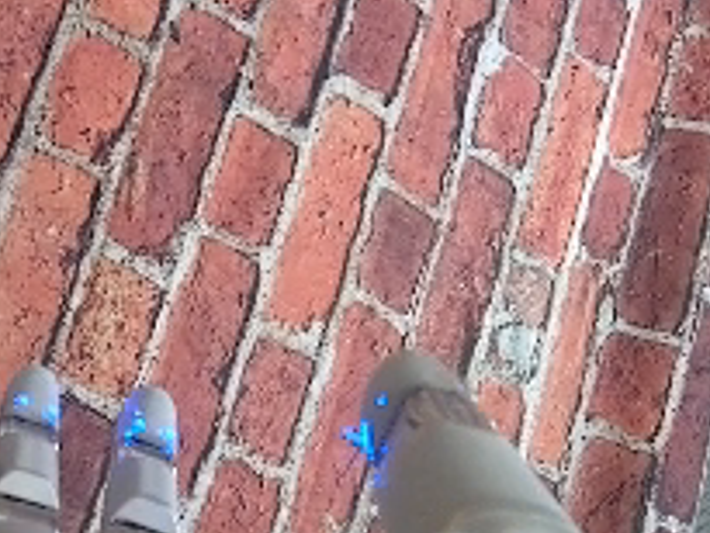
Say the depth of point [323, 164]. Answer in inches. 25.6 in
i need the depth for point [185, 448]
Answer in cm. 54.1 cm
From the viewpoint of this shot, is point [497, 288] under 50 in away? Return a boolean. True
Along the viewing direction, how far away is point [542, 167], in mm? 773 mm
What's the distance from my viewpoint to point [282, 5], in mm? 657 mm
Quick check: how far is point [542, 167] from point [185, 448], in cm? 40.0 cm
